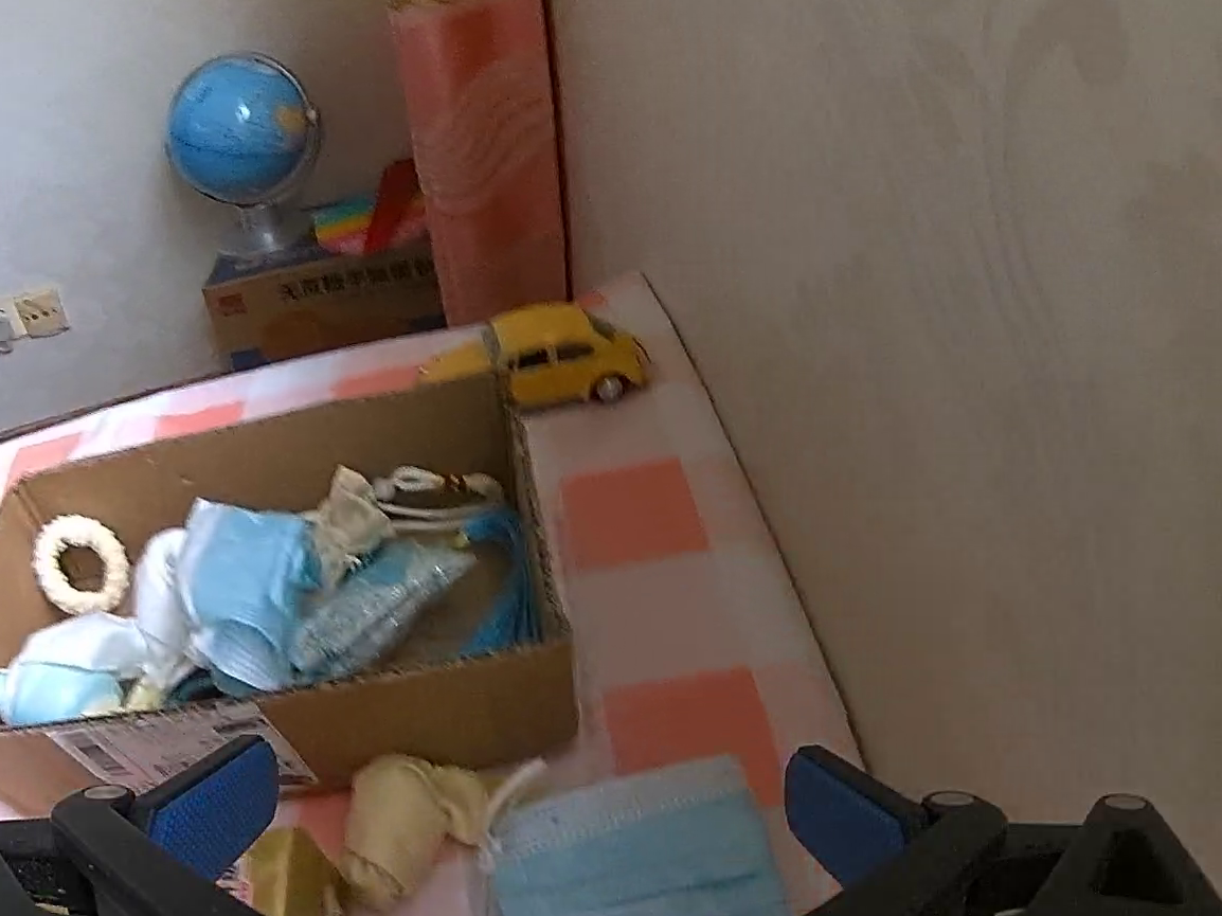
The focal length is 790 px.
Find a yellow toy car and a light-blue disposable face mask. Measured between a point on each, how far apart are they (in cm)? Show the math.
Yellow toy car: at (552, 353), depth: about 37.8 cm
Light-blue disposable face mask: at (658, 859), depth: about 21.1 cm
Gap across the image: about 18.9 cm
Depth gap = 37.8 - 21.1 = 16.7 cm
Total distance = sqrt(gap across the image^2 + depth gap^2) = sqrt(18.9^2 + 16.7^2) = 25.2 cm
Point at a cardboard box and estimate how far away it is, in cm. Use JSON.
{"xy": [487, 711], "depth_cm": 23.9}
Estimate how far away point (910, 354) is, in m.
0.193
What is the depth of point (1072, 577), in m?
0.138
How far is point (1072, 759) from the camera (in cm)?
14.1
